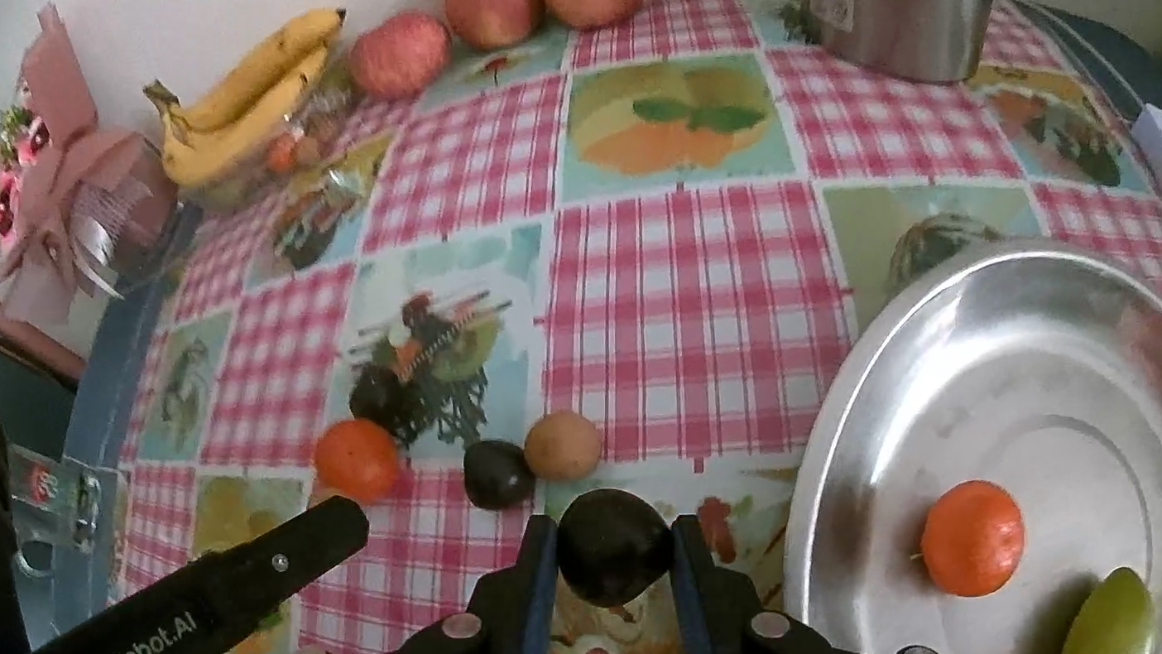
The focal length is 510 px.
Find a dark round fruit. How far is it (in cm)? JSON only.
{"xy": [612, 546], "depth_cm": 10.9}
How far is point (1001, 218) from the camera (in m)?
0.171
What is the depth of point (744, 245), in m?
0.200
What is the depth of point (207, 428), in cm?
25.7
